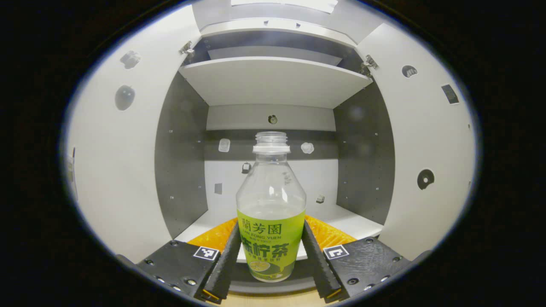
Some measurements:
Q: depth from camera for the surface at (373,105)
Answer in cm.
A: 26.0 cm
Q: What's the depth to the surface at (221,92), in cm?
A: 34.2 cm
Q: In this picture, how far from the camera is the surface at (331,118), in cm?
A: 47.0 cm
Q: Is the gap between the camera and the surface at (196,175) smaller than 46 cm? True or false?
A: true
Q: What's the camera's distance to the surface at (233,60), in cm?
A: 20.8 cm
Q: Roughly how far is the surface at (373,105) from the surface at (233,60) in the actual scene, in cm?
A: 35.4 cm
